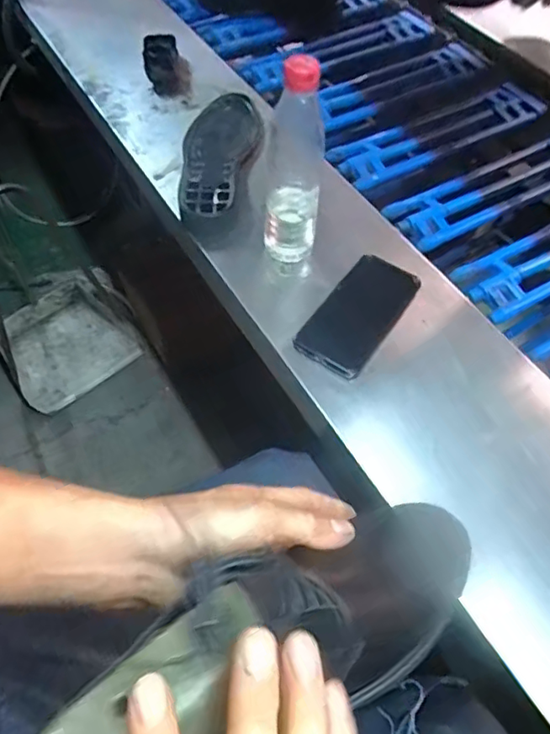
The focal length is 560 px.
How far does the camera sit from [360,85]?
1.00 meters

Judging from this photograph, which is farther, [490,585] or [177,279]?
[177,279]

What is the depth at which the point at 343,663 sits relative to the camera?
0.26m

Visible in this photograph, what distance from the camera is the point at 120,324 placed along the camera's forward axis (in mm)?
1665

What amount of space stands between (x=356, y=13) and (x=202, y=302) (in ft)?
2.60

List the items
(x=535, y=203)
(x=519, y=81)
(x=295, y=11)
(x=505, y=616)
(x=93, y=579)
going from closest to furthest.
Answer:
(x=93, y=579)
(x=505, y=616)
(x=535, y=203)
(x=519, y=81)
(x=295, y=11)

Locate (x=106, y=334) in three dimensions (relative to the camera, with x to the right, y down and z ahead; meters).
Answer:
(-0.495, -0.095, 1.635)

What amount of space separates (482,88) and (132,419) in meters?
1.08

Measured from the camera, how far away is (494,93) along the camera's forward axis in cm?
99.5

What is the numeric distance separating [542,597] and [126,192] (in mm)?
1329

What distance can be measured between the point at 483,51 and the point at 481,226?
1.565 feet

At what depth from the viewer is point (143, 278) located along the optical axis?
164.4 centimetres

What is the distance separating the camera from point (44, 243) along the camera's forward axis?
6.240 feet

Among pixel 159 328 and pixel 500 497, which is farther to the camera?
pixel 159 328

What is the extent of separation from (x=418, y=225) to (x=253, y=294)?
275 millimetres

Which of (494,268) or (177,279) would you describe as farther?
(177,279)

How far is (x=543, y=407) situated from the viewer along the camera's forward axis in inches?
22.16

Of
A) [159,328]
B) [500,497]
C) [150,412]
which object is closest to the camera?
[500,497]

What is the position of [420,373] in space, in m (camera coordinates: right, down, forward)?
(0.157, 0.007, 0.599)

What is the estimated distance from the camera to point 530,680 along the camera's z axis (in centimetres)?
44.8

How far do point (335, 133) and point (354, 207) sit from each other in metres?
0.33

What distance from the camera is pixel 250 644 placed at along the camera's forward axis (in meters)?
0.21

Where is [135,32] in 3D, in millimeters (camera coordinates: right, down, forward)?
(-252, -605, 1008)
